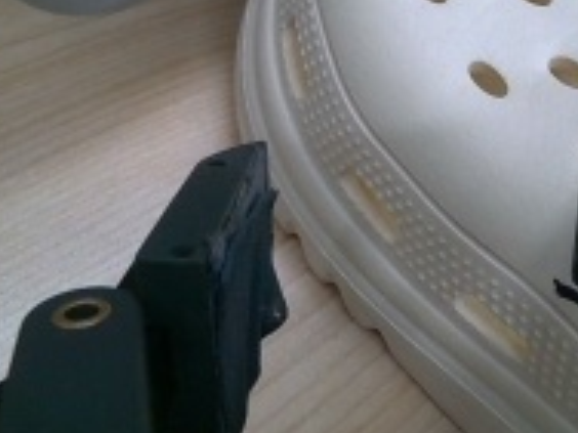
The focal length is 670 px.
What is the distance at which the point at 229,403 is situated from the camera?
82 mm

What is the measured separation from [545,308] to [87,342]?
0.09 m

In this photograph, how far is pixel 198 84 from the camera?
18.8 cm

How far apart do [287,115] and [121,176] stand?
48 mm

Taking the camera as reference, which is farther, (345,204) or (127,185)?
(127,185)

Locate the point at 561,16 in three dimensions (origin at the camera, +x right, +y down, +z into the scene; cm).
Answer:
(5.6, -4.1, 13.2)

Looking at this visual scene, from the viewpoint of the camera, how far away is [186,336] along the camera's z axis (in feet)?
0.25

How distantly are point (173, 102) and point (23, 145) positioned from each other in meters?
0.04

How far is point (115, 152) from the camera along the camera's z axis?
178 millimetres

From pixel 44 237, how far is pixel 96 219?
0.49 inches

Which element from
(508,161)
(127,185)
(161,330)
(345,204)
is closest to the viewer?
(161,330)

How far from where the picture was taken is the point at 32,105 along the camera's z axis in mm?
178

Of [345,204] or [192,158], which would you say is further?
[192,158]

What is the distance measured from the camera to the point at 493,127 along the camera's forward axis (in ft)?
0.41

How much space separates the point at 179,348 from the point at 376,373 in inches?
3.99

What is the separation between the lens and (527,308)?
12.7 centimetres

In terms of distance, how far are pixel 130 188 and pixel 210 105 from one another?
0.105 ft

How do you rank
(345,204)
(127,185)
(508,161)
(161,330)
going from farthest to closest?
(127,185)
(345,204)
(508,161)
(161,330)

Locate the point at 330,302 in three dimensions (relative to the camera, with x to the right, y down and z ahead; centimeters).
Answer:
(1.1, 2.2, 17.3)

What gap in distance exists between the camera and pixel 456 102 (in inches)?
5.07

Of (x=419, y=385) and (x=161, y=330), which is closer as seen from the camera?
(x=161, y=330)

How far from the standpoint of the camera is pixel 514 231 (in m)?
0.12

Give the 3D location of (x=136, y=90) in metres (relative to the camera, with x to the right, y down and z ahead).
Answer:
(-0.041, -0.034, 0.184)
